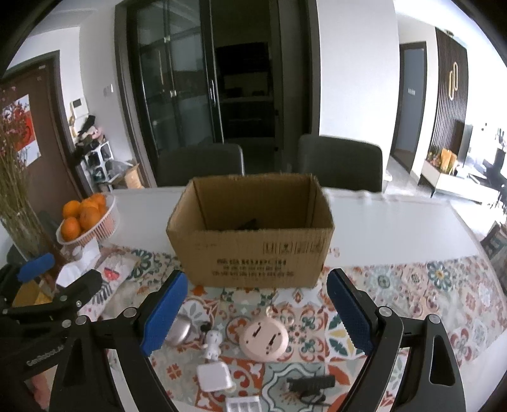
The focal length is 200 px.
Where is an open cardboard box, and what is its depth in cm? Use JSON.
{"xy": [250, 247], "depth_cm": 25.8}
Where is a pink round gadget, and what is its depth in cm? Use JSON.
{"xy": [264, 341], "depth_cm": 23.6}
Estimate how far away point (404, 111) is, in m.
2.23
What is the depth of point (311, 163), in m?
0.72
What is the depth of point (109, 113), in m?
1.21
